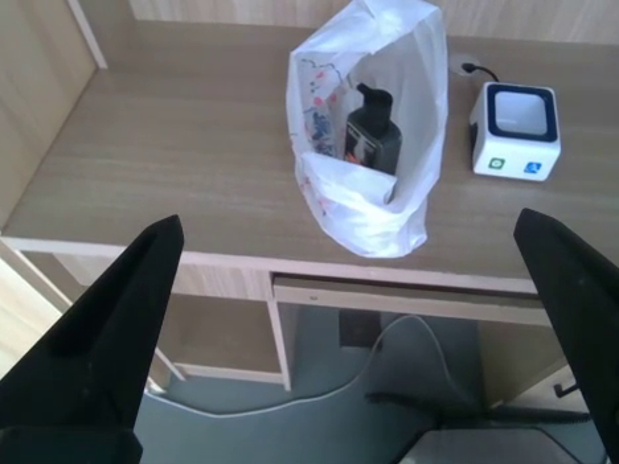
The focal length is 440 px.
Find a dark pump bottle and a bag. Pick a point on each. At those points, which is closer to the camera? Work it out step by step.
Dark pump bottle: pixel (373, 134), depth ≈ 48.4 cm
Bag: pixel (378, 46), depth ≈ 63.5 cm
Comparison: 48.4 < 63.5
Answer: dark pump bottle
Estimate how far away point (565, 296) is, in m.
0.102
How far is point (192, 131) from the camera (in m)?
0.633
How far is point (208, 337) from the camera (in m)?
1.096
